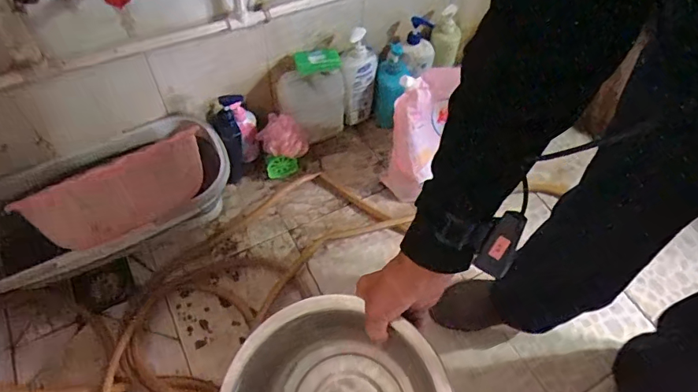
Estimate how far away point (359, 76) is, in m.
1.155
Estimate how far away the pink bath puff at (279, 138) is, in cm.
111.8
